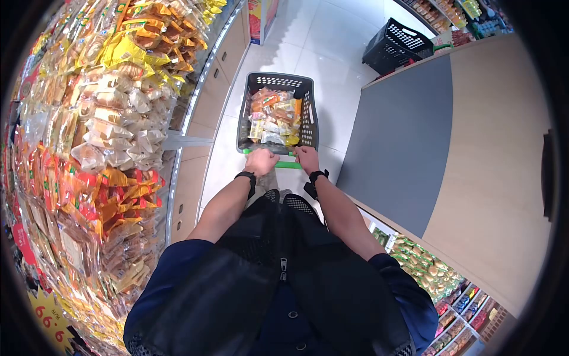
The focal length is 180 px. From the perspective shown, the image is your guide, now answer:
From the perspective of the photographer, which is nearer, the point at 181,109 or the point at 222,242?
the point at 222,242

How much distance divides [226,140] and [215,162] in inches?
8.04

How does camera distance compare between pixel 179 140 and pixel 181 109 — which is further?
pixel 179 140

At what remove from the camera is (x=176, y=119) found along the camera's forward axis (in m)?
0.636

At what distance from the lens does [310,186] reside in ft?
1.958

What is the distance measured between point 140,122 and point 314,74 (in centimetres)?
137.1

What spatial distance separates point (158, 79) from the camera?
0.399m

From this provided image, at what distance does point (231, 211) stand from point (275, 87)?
935 mm

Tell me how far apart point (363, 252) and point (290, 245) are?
129 millimetres

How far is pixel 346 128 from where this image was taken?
142.9 centimetres

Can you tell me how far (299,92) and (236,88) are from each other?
523 millimetres

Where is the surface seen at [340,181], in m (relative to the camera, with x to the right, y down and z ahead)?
(0.520, 0.049, 1.468)

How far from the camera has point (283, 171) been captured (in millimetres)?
1469

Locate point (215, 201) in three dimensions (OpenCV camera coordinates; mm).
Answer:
(-127, 52, 356)

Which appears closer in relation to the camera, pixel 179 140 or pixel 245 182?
pixel 245 182

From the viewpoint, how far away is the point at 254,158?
58.6 cm

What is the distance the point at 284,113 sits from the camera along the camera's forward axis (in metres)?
1.045

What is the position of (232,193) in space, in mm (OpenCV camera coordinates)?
(-102, 39, 398)

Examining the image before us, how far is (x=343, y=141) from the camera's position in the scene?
56.64 inches

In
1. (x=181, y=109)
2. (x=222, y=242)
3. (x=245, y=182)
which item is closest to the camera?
(x=222, y=242)

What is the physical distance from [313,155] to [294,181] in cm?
89.8

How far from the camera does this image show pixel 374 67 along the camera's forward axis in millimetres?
1319

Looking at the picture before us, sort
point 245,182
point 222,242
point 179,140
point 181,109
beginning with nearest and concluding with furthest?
1. point 222,242
2. point 245,182
3. point 181,109
4. point 179,140
